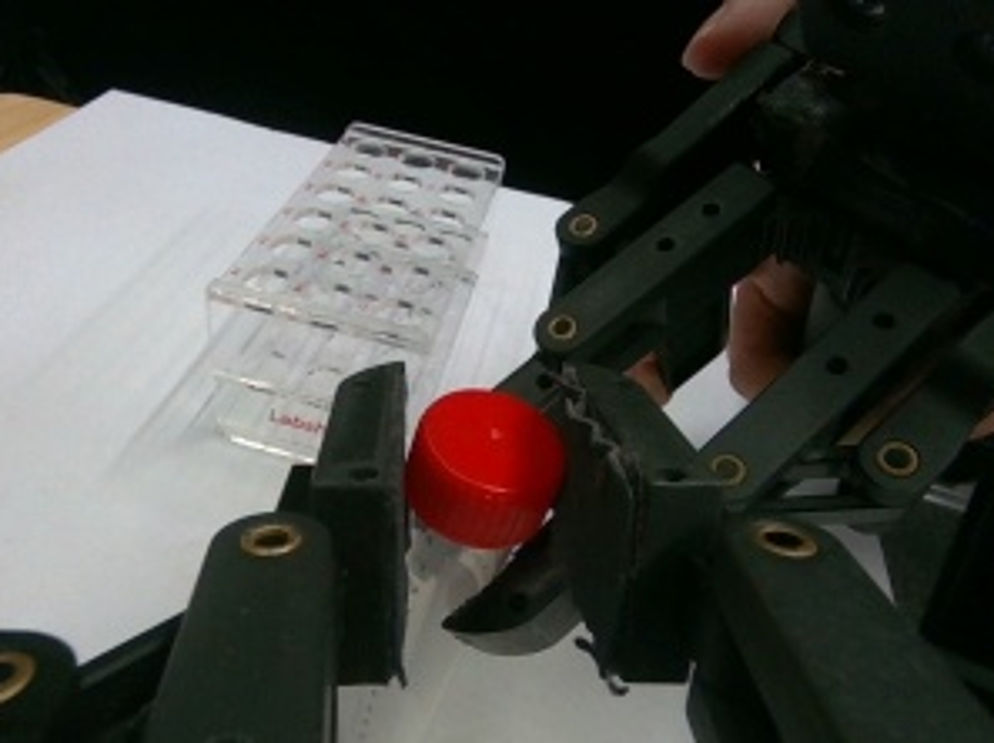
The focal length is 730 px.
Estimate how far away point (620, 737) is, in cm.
22.5
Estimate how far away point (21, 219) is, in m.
0.391
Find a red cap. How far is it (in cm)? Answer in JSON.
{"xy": [486, 450], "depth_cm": 9.7}
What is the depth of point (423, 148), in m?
0.350
